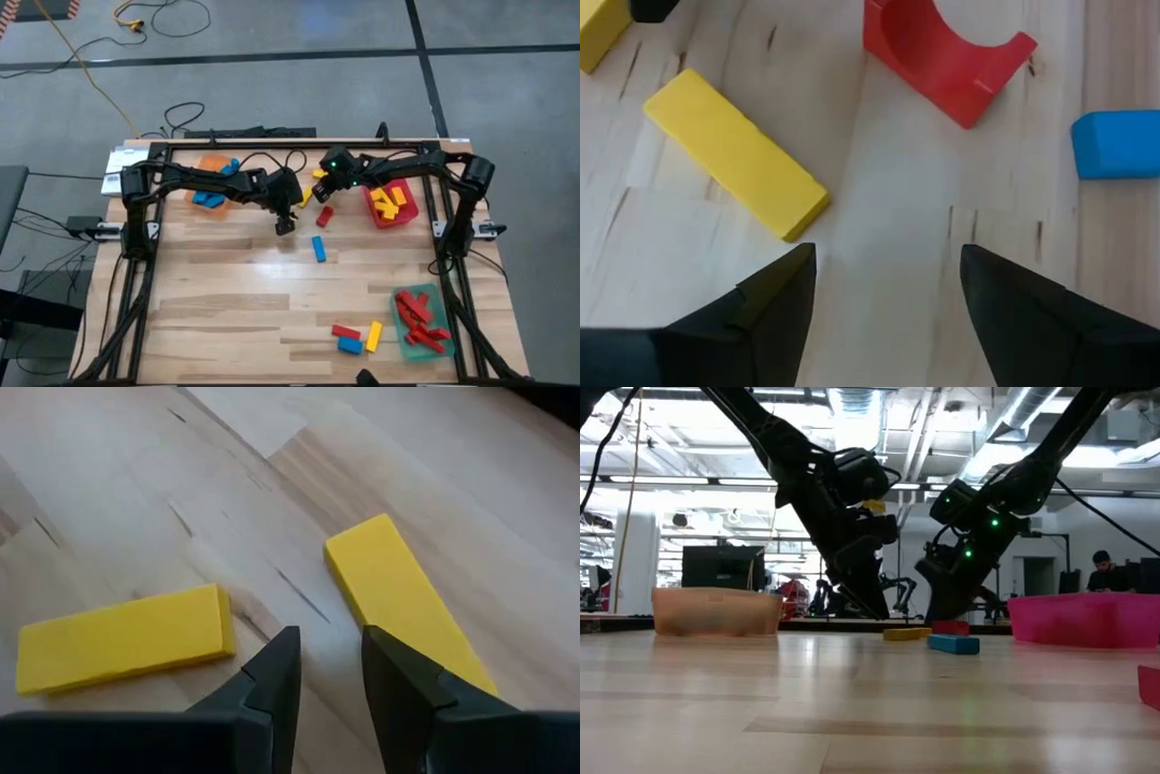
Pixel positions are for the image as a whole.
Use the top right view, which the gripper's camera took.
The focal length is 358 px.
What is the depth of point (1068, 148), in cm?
15.2
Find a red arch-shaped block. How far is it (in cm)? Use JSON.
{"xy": [943, 58], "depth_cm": 14.6}
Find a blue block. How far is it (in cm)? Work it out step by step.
Location: (1142, 146)
Endpoints: (1138, 109), (1139, 177)
Size in pixels = sqrt((1139 - 1138)^2 + (177 - 109)^2) = 68 px
Real size ≈ 2.7 cm
Depth = focal length * real size / size in pixels = 358 * 2.7 / 68 = 14.2 cm
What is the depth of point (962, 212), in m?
0.144
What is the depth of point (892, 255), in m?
0.140
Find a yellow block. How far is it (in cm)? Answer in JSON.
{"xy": [734, 151], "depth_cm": 13.3}
